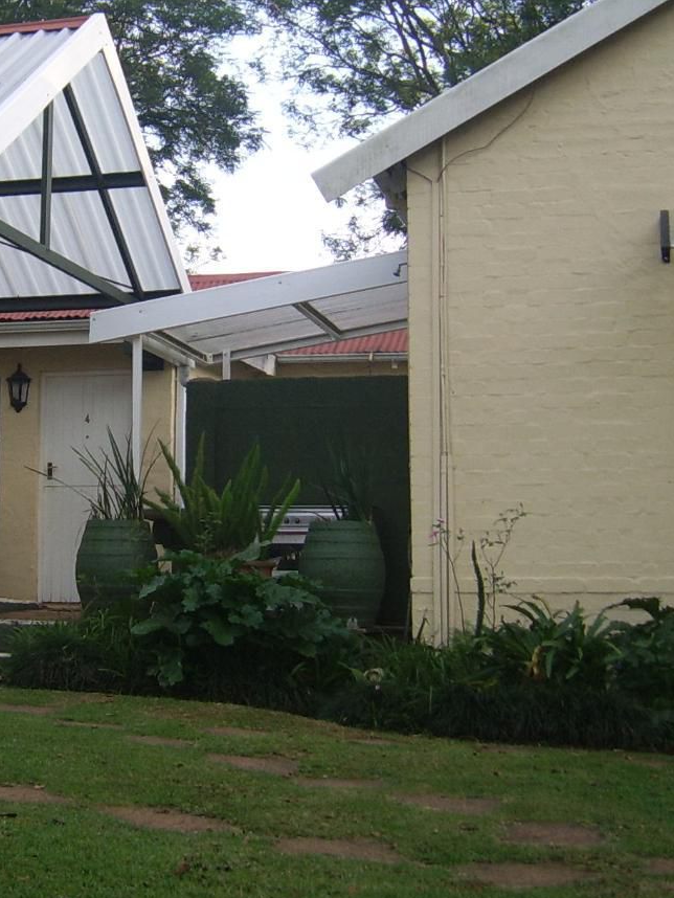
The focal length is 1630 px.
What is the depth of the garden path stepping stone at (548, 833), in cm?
608.6
